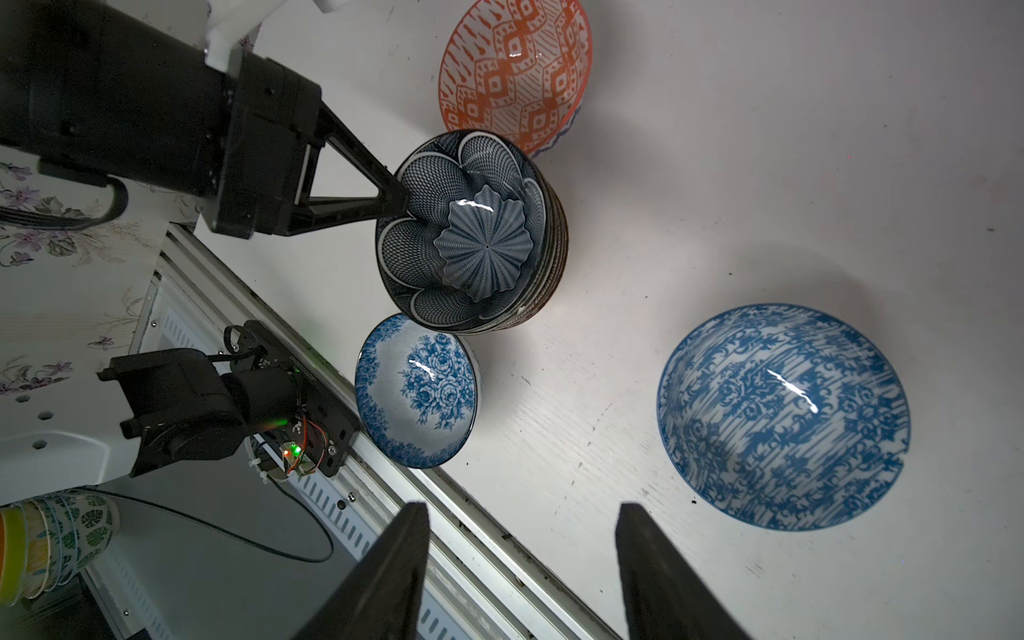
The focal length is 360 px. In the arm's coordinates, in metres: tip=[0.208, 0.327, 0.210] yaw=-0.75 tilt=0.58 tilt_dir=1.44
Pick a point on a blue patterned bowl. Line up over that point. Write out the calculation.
Blue patterned bowl: pixel (784, 414)
Spot straight below the gripper: (608, 388)
Offset right in the picture ≈ 0.112 m
Offset up in the picture ≈ -0.006 m
Picture right, in the arm's axes = (cos(yaw), sin(yaw)) = (cos(-0.75), sin(-0.75)) = (0.732, -0.682)
Picture up, in the arm's axes = (-sin(yaw), cos(yaw)) = (0.682, 0.732)
Move = offset right × picture right + offset up × picture up = 0.112 × (0.732, -0.682) + (-0.006) × (0.682, 0.732) = (0.078, -0.081) m
Target = tip + move = (0.208, 0.327) + (0.078, -0.081) = (0.286, 0.246) m
Length of the move = √(0.078² + (-0.081)²) = 0.112 m
Lined up already (within 0.02 m)? 0.112 ≥ 0.02, so no
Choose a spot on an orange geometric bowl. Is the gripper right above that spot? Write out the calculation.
Orange geometric bowl: pixel (517, 58)
Spot straight below the gripper: (608, 388)
Offset right in the picture ≈ -0.070 m
Offset up in the picture ≈ 0.249 m
Picture right, in the arm's axes = (cos(yaw), sin(yaw)) = (cos(-0.75), sin(-0.75)) = (0.732, -0.682)
Picture up, in the arm's axes = (-sin(yaw), cos(yaw)) = (0.682, 0.732)
Move = offset right × picture right + offset up × picture up = -0.070 × (0.732, -0.682) + 0.249 × (0.682, 0.732) = (0.119, 0.230) m
Target = tip + move = (0.208, 0.327) + (0.119, 0.230) = (0.327, 0.557) m
Length of the move = √(0.119² + 0.230²) = 0.259 m
Lined up (within 0.02 m)? 0.259 ≥ 0.02, so no
